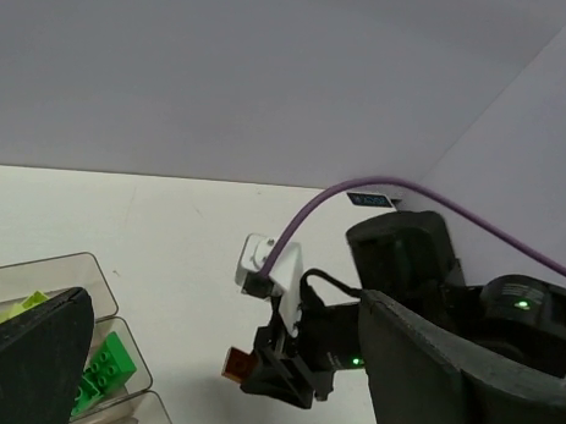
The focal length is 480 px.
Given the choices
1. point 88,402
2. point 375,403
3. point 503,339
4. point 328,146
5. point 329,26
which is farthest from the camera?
point 328,146

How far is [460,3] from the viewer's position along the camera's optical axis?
67.5 centimetres

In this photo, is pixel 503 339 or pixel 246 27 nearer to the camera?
pixel 503 339

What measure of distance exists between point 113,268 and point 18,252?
104 millimetres

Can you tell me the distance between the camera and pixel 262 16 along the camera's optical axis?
0.565 m

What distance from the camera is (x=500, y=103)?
0.896 metres

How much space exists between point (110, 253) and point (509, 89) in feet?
2.387

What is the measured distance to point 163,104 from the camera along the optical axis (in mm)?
601

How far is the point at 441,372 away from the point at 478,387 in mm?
12

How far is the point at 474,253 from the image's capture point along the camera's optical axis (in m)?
0.915

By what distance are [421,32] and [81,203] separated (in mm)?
509

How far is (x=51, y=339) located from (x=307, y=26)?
55.8 centimetres

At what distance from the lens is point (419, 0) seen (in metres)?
0.644

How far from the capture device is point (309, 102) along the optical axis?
27.70 inches

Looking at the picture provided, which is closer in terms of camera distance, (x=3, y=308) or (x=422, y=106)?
(x=3, y=308)

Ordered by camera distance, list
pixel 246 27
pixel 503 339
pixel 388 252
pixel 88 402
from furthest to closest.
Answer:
pixel 246 27 → pixel 88 402 → pixel 388 252 → pixel 503 339

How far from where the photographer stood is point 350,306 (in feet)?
1.323

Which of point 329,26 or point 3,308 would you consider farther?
point 329,26

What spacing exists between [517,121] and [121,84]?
2.192ft

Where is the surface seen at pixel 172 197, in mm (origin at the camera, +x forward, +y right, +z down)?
(680, -158, -21)

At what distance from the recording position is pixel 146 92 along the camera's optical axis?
576mm

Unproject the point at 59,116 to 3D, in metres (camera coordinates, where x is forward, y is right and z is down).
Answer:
(0.552, -0.264, -0.113)

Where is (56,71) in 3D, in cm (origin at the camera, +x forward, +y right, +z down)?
(51.0, -24.5, -15.3)
